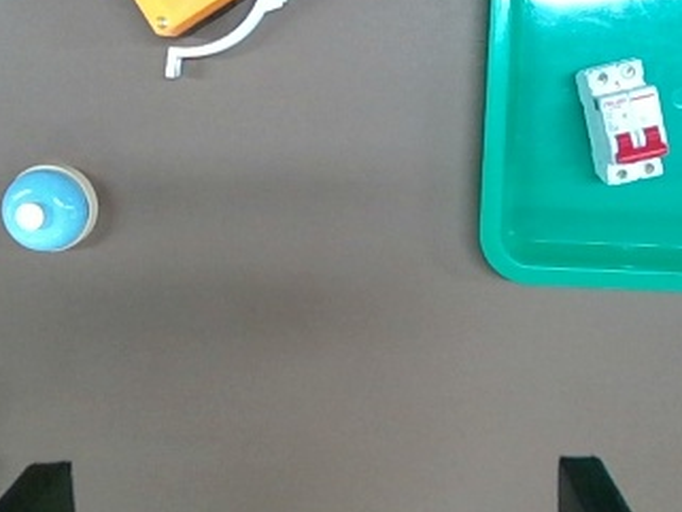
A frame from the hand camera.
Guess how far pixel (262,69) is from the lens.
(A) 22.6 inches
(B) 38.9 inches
A
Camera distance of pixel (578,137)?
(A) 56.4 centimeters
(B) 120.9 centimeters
A
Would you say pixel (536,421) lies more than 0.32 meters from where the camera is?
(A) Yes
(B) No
A
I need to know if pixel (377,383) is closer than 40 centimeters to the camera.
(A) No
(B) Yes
A
